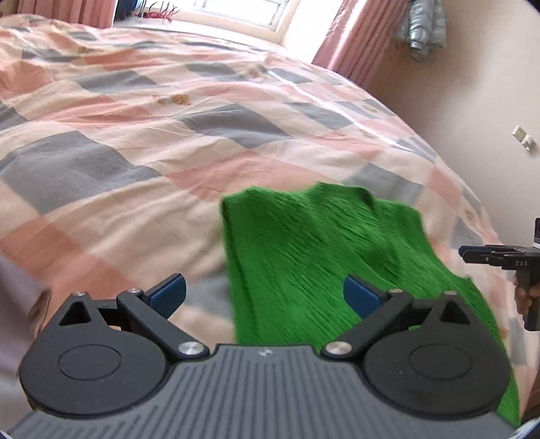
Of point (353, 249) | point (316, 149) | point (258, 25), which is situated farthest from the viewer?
point (258, 25)

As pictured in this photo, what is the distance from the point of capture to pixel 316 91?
28.39 inches

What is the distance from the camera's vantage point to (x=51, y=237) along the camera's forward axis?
0.146 m

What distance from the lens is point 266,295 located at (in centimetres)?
19.3

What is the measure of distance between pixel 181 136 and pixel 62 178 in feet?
0.548

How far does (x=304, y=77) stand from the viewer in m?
0.787

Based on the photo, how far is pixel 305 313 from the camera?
0.186 meters

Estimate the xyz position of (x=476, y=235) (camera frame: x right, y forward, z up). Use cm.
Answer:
(52.2, 45.8, -5.3)

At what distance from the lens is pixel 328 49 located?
1546mm

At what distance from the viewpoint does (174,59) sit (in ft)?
1.651

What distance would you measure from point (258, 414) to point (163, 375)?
0.081 feet

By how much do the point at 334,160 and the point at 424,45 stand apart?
1.677 metres

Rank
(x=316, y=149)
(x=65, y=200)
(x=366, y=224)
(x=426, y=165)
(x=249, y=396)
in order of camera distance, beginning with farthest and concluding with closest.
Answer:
1. (x=426, y=165)
2. (x=316, y=149)
3. (x=366, y=224)
4. (x=65, y=200)
5. (x=249, y=396)

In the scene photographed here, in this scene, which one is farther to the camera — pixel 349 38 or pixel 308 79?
pixel 349 38

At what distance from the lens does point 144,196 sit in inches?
8.71

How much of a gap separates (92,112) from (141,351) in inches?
13.92

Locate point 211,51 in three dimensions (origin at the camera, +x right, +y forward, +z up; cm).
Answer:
(-16.7, 63.9, 50.2)

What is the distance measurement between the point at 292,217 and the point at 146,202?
14.1 cm

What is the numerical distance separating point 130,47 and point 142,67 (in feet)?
0.511

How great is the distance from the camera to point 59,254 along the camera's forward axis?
144 millimetres

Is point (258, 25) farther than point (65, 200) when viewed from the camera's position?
Yes

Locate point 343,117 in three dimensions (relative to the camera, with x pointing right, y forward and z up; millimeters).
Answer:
(206, 611, 258)

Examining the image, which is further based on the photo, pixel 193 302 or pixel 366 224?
pixel 366 224
